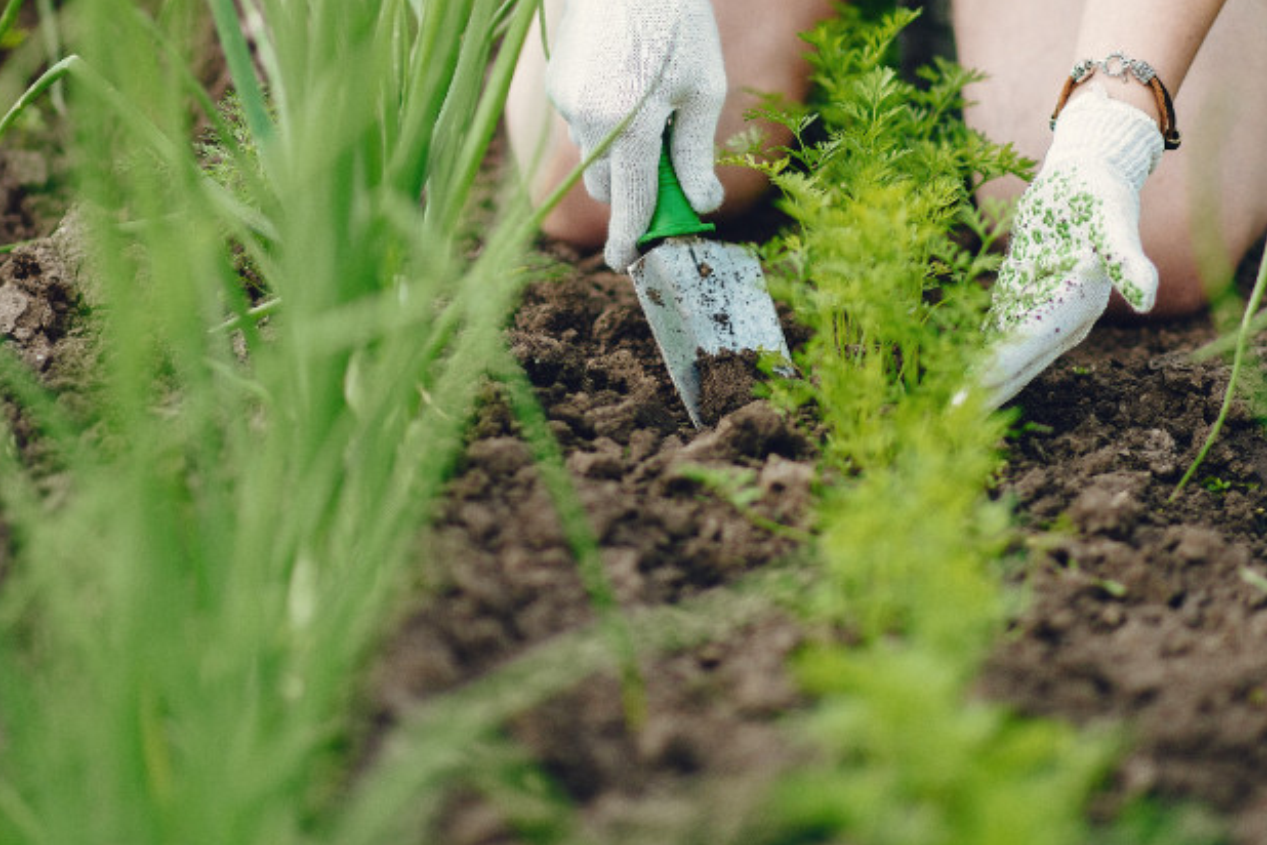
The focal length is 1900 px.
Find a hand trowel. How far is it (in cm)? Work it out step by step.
Pixel: (700, 296)
Opposite edges: (663, 140), (706, 423)
Apparent size = sqrt((706 - 663)**2 + (423 - 140)**2) = 286 px
True size ~ 12.2 cm
Depth = focal length * true size / apparent size = 1900 * 12.2 / 286 = 81.0 cm
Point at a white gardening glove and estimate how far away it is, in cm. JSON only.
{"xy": [640, 46], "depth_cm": 84.6}
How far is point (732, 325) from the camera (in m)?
0.806
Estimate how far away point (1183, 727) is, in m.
0.614
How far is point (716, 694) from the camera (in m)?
0.619
